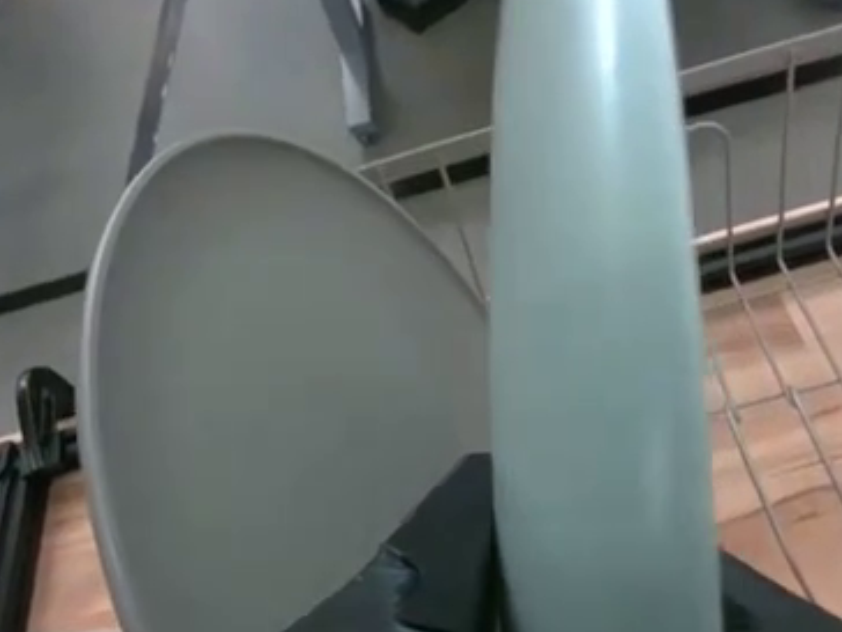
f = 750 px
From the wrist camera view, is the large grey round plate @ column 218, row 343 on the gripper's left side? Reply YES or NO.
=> YES.
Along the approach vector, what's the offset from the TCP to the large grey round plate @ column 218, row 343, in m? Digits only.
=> 0.09
